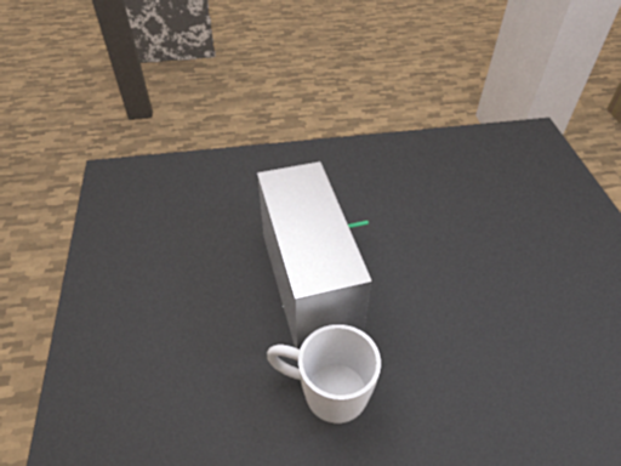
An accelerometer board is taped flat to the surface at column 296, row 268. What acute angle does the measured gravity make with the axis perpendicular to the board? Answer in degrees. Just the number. 0
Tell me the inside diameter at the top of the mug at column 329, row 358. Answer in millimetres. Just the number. 70
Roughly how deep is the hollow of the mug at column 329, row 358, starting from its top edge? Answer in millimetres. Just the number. 65
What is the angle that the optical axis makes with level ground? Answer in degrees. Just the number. 48
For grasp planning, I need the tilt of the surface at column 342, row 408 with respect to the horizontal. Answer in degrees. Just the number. 85
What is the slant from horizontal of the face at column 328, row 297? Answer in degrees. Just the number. 90
